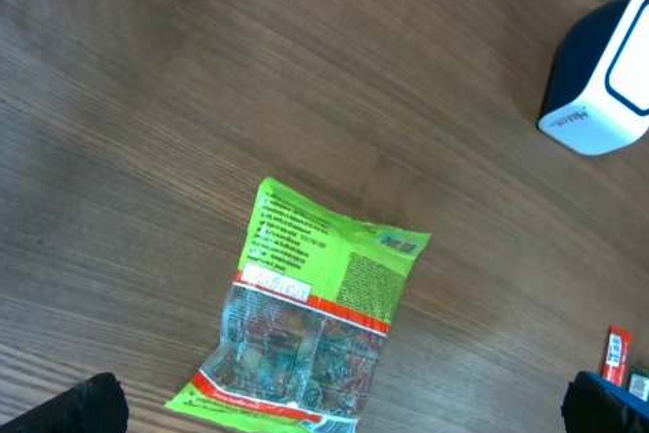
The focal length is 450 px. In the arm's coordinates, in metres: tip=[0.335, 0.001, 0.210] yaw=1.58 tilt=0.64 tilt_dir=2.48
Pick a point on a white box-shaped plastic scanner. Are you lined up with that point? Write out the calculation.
White box-shaped plastic scanner: pixel (627, 45)
Spot straight below the gripper: (207, 297)
Error right in the picture ≈ 0.326 m
Error up in the picture ≈ 0.207 m
Picture right, in the arm's axes = (cos(yaw), sin(yaw)) = (cos(1.58), sin(1.58)) = (-0.009, 1.000)
Picture up, in the arm's axes = (-sin(yaw), cos(yaw)) = (-1.000, -0.009)
Move = error right * picture right + error up * picture up = 0.326 * (-0.009, 1.000) + 0.207 * (-1.000, -0.009) = (-0.210, 0.324) m
New position = tip + move = (0.335, 0.001) + (-0.210, 0.324) = (0.125, 0.325) m
Length of the move = sqrt((-0.210)^2 + 0.324^2) = 0.386 m
Lined up (within 0.02 m)? 0.386 >= 0.02, so no
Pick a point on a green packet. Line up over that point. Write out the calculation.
Green packet: pixel (279, 384)
Spot straight below the gripper: (207, 297)
Error right in the picture ≈ 0.041 m
Error up in the picture ≈ -0.055 m
Picture right, in the arm's axes = (cos(yaw), sin(yaw)) = (cos(1.58), sin(1.58)) = (-0.009, 1.000)
Picture up, in the arm's axes = (-sin(yaw), cos(yaw)) = (-1.000, -0.009)
Move = error right * picture right + error up * picture up = 0.041 * (-0.009, 1.000) + (-0.055) * (-1.000, -0.009) = (0.055, 0.041) m
New position = tip + move = (0.335, 0.001) + (0.055, 0.041) = (0.390, 0.042) m
Length of the move = sqrt(0.055^2 + 0.041^2) = 0.069 m
Already lined up (within 0.02 m)? 0.069 >= 0.02, so no
